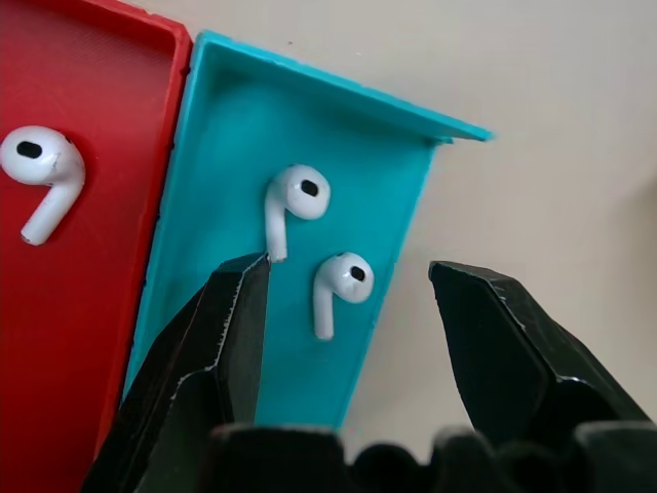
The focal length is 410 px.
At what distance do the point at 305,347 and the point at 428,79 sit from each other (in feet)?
0.314

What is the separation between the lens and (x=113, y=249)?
0.117m

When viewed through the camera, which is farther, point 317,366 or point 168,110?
point 317,366

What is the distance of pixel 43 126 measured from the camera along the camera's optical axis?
0.098 meters

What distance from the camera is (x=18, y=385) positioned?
12.3 centimetres

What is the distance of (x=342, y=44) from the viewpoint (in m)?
0.120

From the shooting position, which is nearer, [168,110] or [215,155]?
[168,110]

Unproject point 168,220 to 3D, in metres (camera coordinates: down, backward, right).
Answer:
(-0.006, -0.102, -0.039)

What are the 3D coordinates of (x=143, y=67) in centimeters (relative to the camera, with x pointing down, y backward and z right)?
(-4.7, -10.8, -4.8)

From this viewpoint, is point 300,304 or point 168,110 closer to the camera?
point 168,110

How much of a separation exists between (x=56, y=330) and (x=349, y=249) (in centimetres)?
9.3

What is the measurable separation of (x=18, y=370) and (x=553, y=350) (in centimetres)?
14.3

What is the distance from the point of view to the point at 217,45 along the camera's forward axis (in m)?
0.085

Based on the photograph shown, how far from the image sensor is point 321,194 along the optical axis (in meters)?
0.118

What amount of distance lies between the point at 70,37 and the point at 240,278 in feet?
0.256

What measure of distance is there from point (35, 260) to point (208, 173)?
0.055 meters

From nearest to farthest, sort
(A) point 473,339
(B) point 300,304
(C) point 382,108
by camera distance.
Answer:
(A) point 473,339 → (C) point 382,108 → (B) point 300,304

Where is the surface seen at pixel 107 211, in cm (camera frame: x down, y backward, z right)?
(-1.0, -11.4, -6.1)

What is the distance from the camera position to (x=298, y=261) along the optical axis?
0.130 m

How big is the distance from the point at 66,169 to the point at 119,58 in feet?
0.106

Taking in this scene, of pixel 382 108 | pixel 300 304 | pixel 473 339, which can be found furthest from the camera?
pixel 300 304

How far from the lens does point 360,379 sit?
144 mm

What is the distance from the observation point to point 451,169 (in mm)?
134
